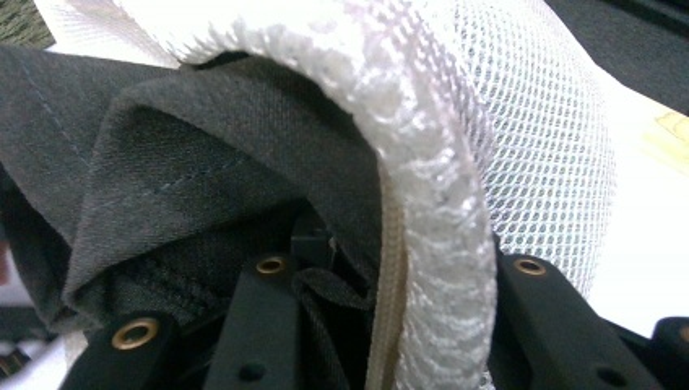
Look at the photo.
<question>Can you tell if the spot at pixel 116,327 is more than 0.1 metres away from the camera? (Y/N)</question>
<answer>N</answer>
<question>The spot at pixel 684,273 from the spot at pixel 290,296, distance in meters?</question>
<answer>0.277</answer>
<question>If you measured from the camera, how much farther would the spot at pixel 684,273 be than the spot at pixel 251,337 in meters?</question>
<answer>0.167</answer>
<question>how far the spot at pixel 116,327 from the spot at pixel 140,324
Use meters.</question>
<answer>0.004</answer>
<question>Give the 3D distance separating the spot at pixel 251,337 and the spot at pixel 125,350. Use meters.</question>
<answer>0.019</answer>
<question>So how far away from us is the spot at pixel 125,350 in this picture in meters?</question>
<answer>0.055</answer>
<question>How far back from the lens is the spot at pixel 140,324 in meters?</question>
<answer>0.060</answer>
